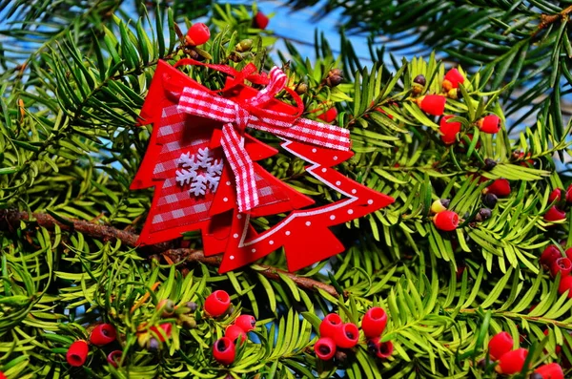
The estimated length of the ribbon tail near (240, 168) is 0.036 meters.
The estimated width of the christmas tree ornament near (232, 172) is 0.097 meters.
Taking its longest dimension, the cluster of red berries near (439, 107) measures about 0.043 meters.
The breadth of the white snowflake applique near (199, 171) is about 0.018 meters.
